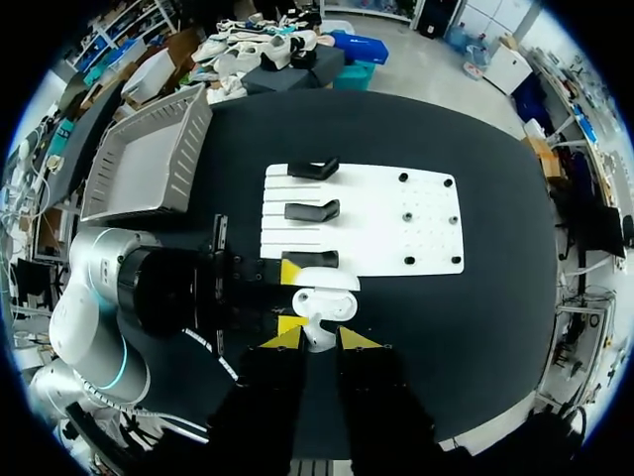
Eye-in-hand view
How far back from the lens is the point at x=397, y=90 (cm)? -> 116.4cm
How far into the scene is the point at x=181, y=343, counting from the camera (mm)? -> 271mm
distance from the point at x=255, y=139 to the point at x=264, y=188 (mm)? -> 99mm
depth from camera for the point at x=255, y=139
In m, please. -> 0.304m
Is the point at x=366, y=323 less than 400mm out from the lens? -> yep
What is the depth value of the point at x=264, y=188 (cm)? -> 29.3cm
